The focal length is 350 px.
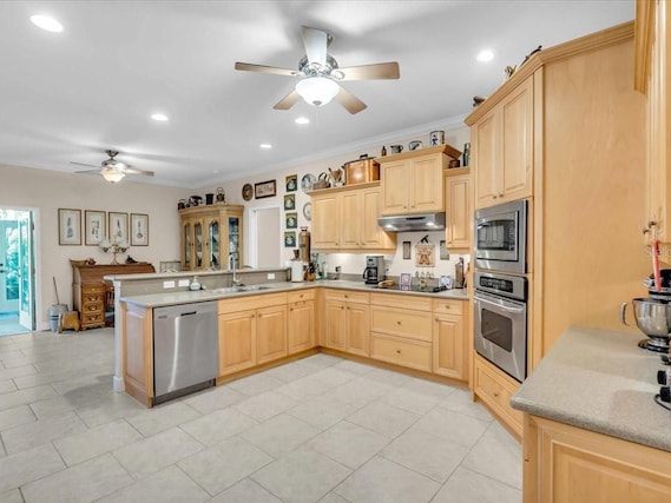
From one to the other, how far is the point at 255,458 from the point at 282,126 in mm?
3454

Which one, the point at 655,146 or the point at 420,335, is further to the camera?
the point at 420,335

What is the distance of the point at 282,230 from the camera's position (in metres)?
5.91

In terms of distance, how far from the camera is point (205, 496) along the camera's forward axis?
1.89 metres

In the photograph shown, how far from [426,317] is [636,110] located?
2.30 metres

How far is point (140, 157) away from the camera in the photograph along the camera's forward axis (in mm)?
5489

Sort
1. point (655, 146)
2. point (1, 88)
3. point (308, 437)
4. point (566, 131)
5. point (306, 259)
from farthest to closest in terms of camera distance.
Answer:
1. point (306, 259)
2. point (1, 88)
3. point (308, 437)
4. point (566, 131)
5. point (655, 146)

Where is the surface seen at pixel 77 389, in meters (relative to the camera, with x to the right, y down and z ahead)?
(-2.50, 1.33, 3.31)

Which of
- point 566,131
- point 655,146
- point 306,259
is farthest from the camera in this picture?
point 306,259

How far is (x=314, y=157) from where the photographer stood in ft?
17.9

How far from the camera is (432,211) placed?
3.74m

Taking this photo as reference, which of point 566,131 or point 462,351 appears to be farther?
point 462,351

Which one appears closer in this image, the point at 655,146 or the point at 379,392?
the point at 655,146

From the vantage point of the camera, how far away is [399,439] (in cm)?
247

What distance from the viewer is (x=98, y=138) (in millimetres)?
4504

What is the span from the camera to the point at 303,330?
14.1ft

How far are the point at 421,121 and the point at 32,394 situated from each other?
15.9 ft

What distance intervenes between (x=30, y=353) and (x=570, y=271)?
19.6ft

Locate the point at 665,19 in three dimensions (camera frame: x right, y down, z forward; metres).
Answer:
(0.92, -0.65, 1.00)

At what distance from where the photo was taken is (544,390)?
120cm

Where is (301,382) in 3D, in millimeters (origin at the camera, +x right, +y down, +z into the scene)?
(-352, 1329, 3535)

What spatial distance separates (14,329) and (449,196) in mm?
7287

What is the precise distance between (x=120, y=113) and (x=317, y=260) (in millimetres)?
3055
